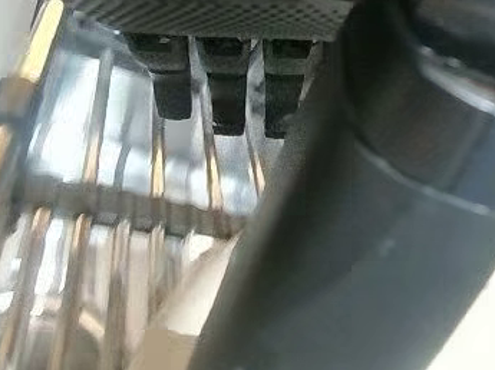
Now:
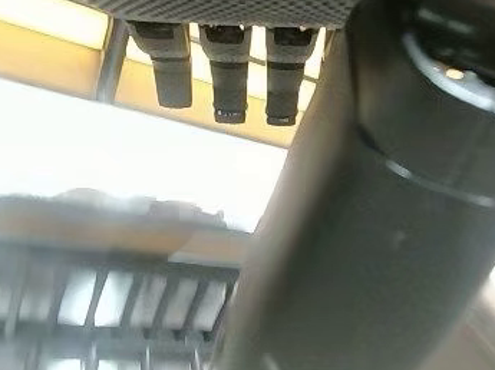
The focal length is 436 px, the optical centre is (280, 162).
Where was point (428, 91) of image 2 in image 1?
on the gripper
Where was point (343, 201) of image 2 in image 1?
on the gripper
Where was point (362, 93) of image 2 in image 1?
on the gripper
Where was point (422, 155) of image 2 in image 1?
on the gripper
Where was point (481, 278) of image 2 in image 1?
on the gripper
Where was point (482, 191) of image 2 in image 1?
on the gripper
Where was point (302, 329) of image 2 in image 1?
on the gripper
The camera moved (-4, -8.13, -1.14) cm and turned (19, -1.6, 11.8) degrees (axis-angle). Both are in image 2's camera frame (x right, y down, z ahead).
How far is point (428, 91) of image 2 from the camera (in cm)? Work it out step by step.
Same point in image 1: it moves with the camera, so can't triangulate
Estimated depth ≈ 4.8 cm
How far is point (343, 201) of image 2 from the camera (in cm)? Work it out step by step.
Same point in image 1: it moves with the camera, so can't triangulate
Estimated depth ≈ 5.7 cm
